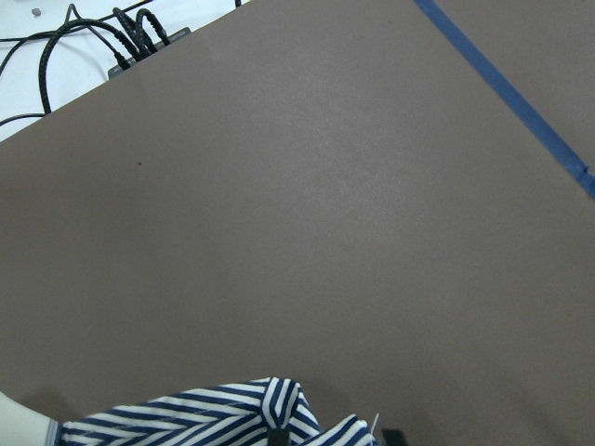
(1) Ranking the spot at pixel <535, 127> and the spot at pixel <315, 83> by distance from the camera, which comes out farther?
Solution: The spot at pixel <315, 83>, I'd say.
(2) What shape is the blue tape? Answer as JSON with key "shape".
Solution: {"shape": "long straight strip"}
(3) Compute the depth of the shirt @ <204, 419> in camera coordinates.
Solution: About 21.1 centimeters.
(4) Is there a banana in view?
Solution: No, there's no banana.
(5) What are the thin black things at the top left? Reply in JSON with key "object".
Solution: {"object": "cables"}
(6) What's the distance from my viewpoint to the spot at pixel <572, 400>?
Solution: 19.4 centimeters from the camera.
